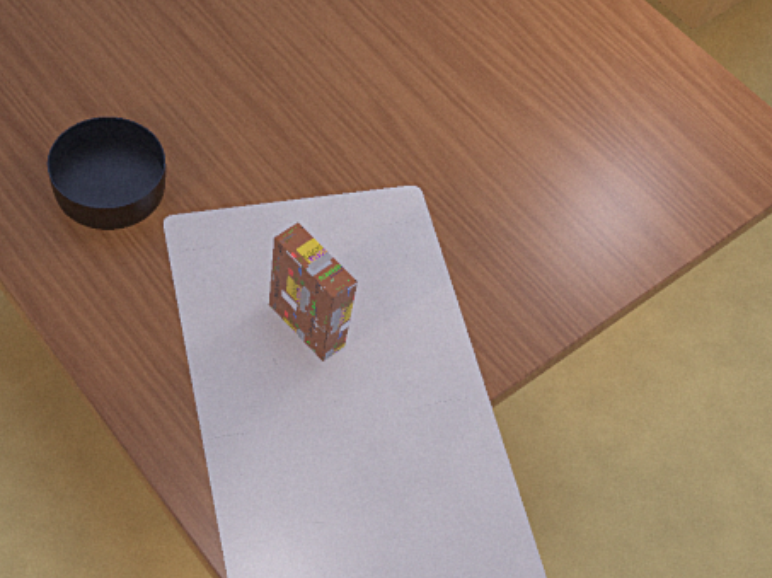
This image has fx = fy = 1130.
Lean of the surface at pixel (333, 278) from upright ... 90 degrees
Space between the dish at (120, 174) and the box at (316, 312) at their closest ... 16.5 cm
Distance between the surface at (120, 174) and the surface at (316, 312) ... 29.6 cm
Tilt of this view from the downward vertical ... 34 degrees
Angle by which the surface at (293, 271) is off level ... 89 degrees
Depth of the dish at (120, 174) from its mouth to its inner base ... 3.2 cm
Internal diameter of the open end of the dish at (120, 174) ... 11.9 cm
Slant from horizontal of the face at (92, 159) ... 0 degrees
